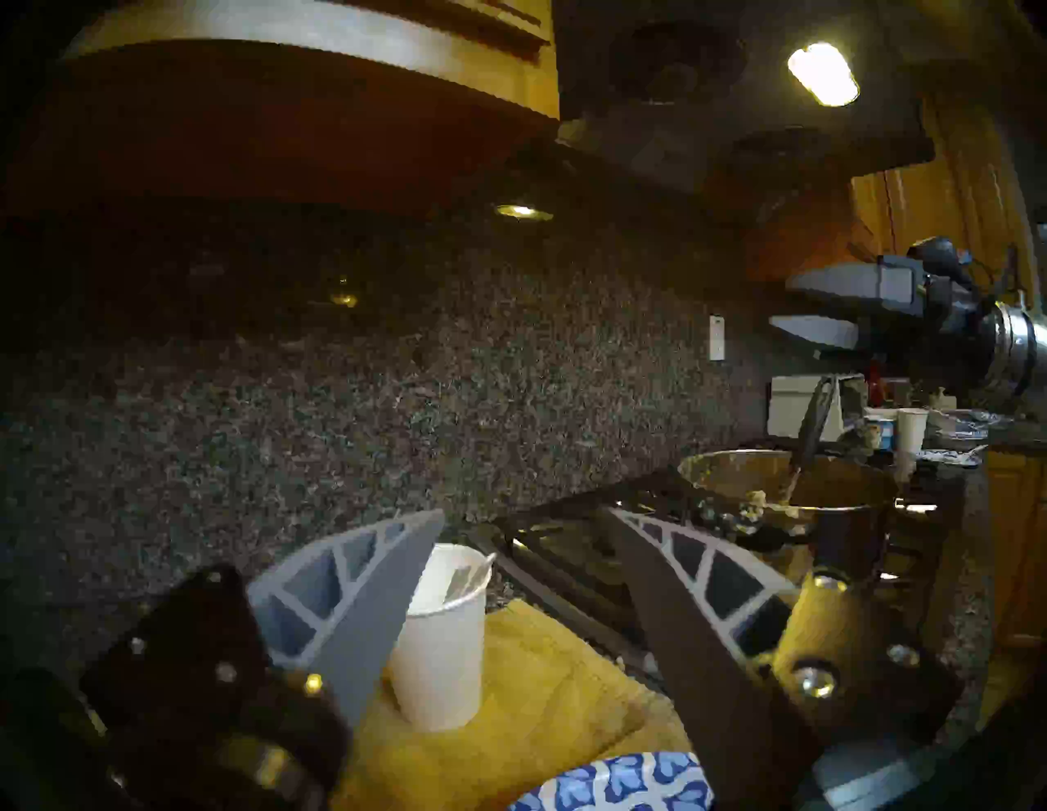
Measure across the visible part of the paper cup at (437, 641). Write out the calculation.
Physical size ≈ 12.8 cm
Edge pixels: (431, 731), (445, 544)
Size in the image = sqrt((445 - 431)^2 + (731 - 544)^2) = 188 px
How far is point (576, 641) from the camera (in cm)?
33.1
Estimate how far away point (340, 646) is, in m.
0.066
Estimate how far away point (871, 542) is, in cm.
26.5
